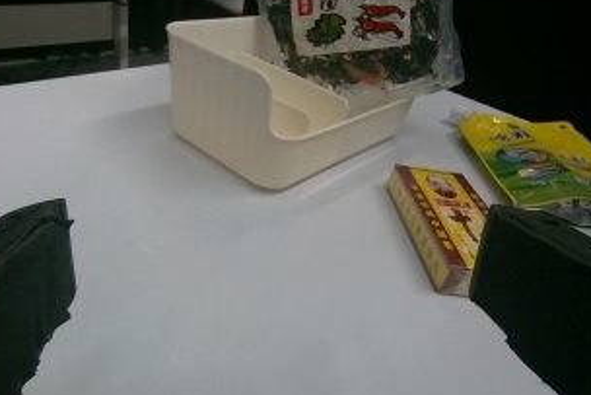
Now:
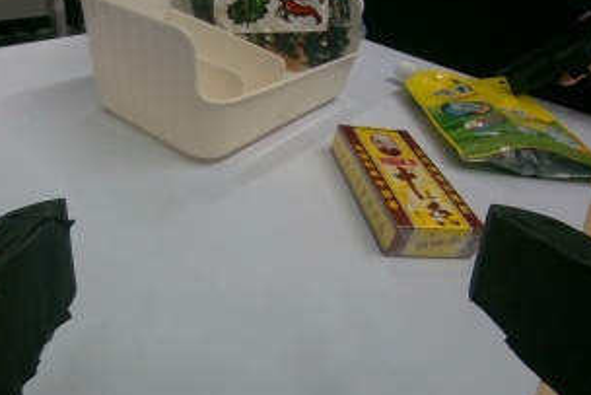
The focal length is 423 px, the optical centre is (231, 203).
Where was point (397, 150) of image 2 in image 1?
[452, 193]
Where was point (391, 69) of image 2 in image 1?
[447, 112]
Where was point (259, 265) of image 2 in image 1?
[318, 291]
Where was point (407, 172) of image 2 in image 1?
[462, 214]
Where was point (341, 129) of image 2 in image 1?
[397, 168]
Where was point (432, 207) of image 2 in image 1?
hidden
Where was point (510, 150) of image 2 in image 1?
[566, 201]
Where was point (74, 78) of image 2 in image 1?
[150, 106]
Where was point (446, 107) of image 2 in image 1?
[501, 154]
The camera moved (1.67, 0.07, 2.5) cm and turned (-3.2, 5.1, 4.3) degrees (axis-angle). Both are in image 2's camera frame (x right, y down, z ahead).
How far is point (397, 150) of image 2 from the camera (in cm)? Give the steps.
Match in image 1: (452, 193)
Lens distortion: small
Without the rotation = (452, 193) rotated by (3.2, -5.1, -4.3) degrees = (405, 156)
Parallax in x = 405 - 397 = 8 px, too small to triangulate
Estimated depth ≈ 30.4 cm
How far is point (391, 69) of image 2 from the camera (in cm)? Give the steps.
Match in image 1: (447, 112)
Lens distortion: small
Without the rotation = (447, 112) rotated by (3.2, -5.1, -4.3) degrees = (396, 77)
Parallax in y = 77 - 69 = 8 px, too small to triangulate
Estimated depth ≈ 52.8 cm
